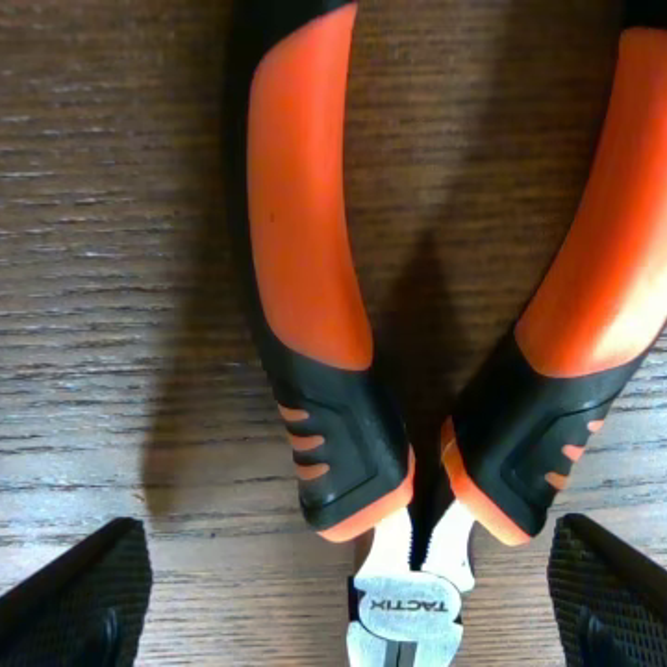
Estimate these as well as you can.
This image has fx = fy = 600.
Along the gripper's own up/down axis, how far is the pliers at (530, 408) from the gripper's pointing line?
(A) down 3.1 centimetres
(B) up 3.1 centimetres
B
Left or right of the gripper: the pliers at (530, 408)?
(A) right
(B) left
A
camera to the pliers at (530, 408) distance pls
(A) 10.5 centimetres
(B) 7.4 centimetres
B
